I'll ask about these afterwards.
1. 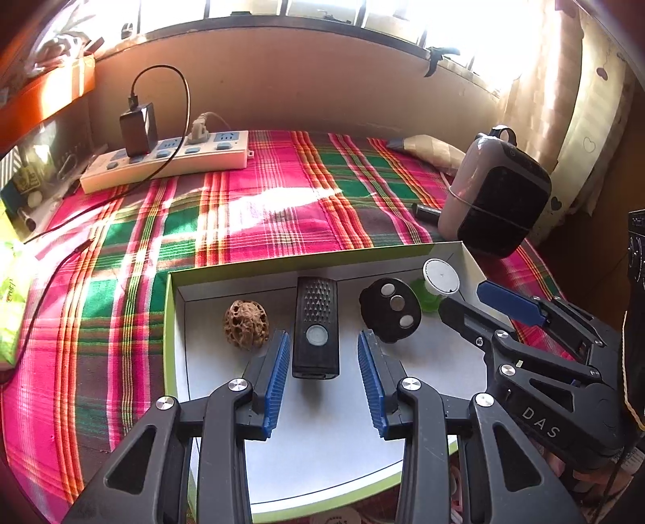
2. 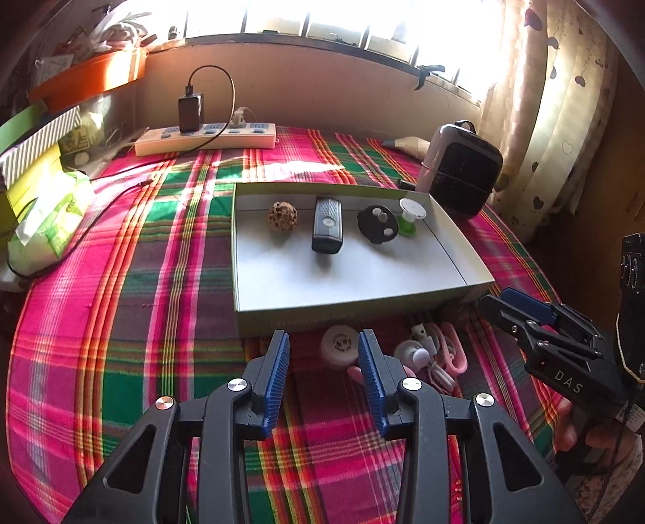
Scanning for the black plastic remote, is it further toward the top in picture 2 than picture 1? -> yes
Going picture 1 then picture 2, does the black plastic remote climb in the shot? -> yes
